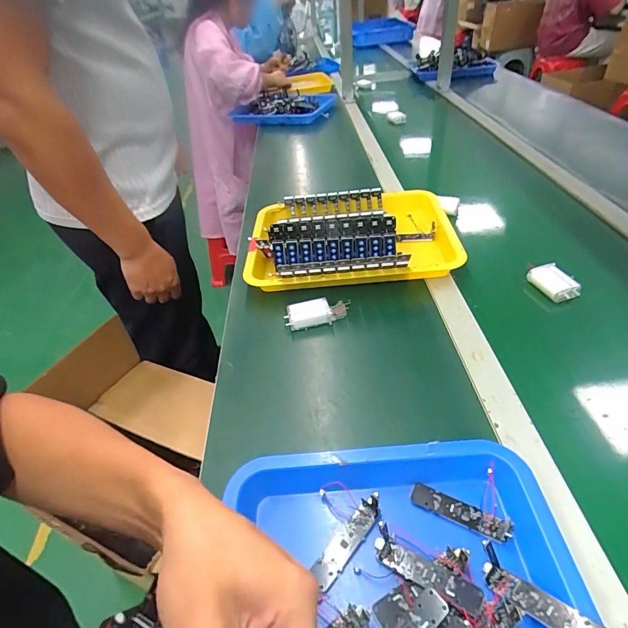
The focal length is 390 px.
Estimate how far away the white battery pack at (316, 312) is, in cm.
54.5
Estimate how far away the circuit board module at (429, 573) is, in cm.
29.8
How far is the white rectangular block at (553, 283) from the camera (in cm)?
54.6
